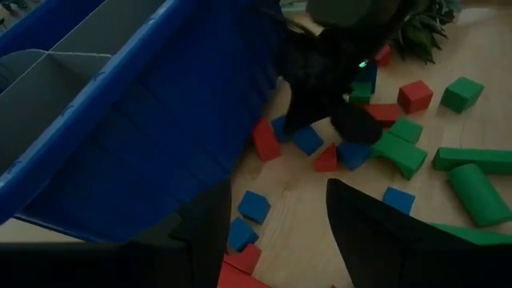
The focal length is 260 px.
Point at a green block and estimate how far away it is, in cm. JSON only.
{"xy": [462, 92], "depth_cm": 32.9}
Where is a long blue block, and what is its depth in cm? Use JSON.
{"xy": [398, 199], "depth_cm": 28.6}
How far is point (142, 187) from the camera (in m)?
0.222
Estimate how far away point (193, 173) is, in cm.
28.2
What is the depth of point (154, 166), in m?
0.231
